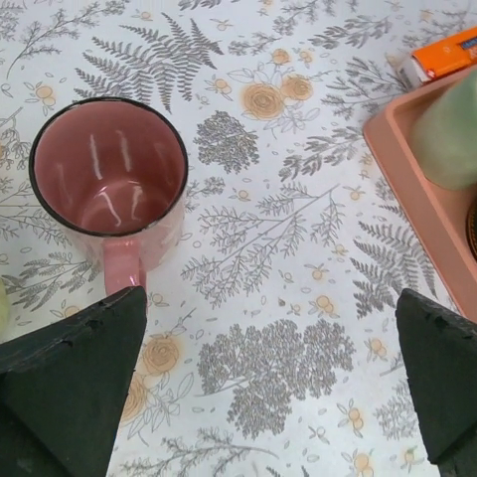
> Measuring sideways from the pink ceramic mug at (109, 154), which edge of the frame, left or right, could a ruler reach in the shortest distance?
left
> Hit the pink ceramic mug sideways toward the farthest side edge of the frame. Which way is that, left or right?
right
